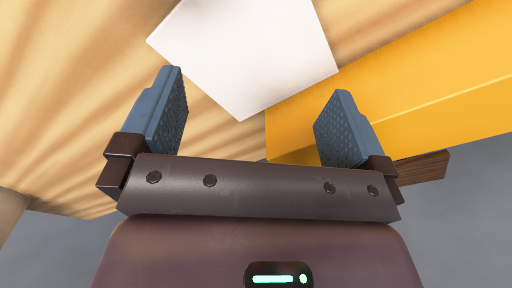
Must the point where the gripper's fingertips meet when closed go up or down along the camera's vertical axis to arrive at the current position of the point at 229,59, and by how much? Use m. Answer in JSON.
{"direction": "up", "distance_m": 0.063}

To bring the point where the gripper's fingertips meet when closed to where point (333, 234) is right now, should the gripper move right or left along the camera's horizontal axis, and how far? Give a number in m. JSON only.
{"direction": "right", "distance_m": 0.023}

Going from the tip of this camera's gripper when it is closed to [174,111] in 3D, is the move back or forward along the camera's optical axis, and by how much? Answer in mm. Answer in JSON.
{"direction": "back", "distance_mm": 27}

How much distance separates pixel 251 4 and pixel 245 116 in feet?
0.461

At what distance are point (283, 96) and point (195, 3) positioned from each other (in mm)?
136

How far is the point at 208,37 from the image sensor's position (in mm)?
184

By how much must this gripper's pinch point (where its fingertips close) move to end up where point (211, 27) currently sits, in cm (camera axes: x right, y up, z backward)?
(-4.3, 8.1, -4.9)

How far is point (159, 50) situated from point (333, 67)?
18.9 cm

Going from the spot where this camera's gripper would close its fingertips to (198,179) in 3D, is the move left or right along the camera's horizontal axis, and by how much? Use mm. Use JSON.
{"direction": "left", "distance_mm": 20}

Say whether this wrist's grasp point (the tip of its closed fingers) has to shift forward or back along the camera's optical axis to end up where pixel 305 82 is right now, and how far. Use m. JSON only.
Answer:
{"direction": "forward", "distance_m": 0.099}

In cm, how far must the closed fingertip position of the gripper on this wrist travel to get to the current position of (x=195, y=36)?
11.2

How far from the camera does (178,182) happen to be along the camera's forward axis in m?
0.061

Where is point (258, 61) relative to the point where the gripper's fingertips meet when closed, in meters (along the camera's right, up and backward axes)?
(0.002, 0.061, -0.077)

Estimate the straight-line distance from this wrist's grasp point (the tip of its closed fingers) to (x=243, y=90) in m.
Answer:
0.117

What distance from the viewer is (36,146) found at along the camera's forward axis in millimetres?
355

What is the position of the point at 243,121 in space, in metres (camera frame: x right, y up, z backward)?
(-0.020, 0.036, -0.297)

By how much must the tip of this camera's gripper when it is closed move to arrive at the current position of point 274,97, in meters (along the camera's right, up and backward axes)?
(0.023, 0.032, -0.119)

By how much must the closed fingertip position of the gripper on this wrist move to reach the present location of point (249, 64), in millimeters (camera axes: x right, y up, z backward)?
(-8, 59, -80)

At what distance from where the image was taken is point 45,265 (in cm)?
130.4

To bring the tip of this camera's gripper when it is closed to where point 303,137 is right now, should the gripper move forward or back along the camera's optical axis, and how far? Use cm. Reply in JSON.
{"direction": "forward", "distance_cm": 7.5}
